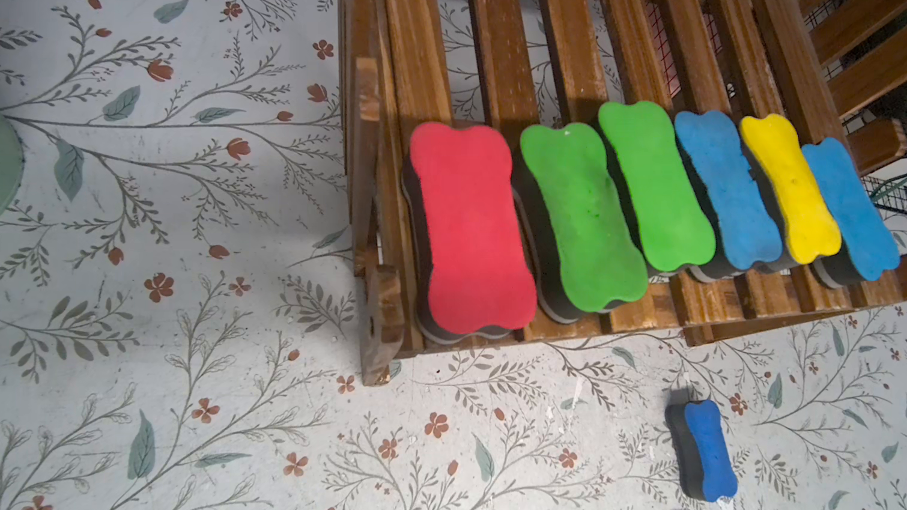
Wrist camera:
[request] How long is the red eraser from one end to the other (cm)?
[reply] 6.7 cm
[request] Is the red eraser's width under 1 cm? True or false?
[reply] false
